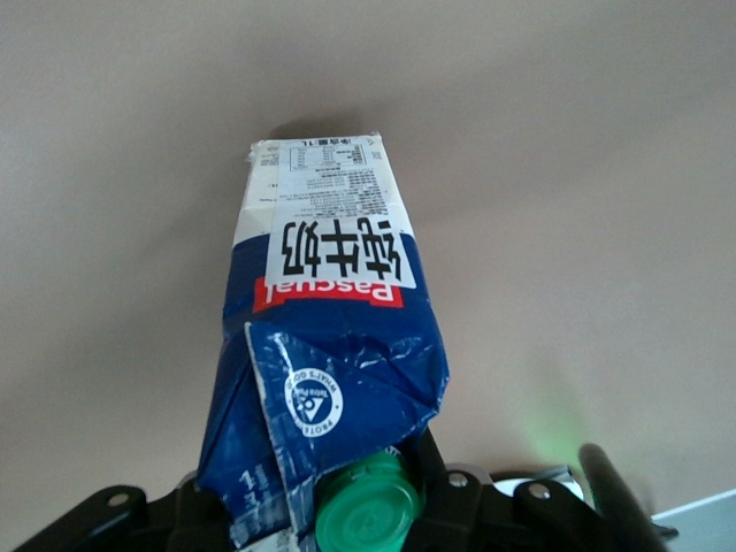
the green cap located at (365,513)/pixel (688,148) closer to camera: The green cap located at (365,513).
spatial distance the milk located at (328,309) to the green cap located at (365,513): 5.5 centimeters.
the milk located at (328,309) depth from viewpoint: 12.3 centimeters.
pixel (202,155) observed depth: 26.5 centimeters.
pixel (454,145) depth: 27.6 centimeters.
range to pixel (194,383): 37.1 centimeters.
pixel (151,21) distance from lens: 22.4 centimeters.
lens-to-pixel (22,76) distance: 23.3 centimeters.
